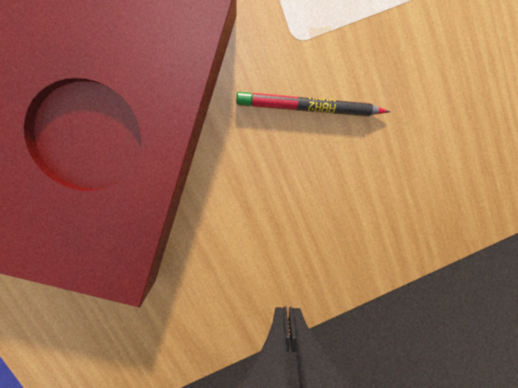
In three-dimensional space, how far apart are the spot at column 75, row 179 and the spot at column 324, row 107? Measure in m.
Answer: 0.131 m
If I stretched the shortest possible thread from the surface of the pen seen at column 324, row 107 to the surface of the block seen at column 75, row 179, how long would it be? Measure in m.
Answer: 0.012 m
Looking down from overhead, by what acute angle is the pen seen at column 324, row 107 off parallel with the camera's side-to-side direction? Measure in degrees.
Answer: 4 degrees
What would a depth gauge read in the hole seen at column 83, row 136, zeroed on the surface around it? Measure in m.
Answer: 0.006 m
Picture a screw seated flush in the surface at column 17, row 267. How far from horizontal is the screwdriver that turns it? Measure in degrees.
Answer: 90 degrees
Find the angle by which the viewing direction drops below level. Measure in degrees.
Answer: 79 degrees
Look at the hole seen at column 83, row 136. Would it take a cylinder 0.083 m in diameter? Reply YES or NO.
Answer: NO
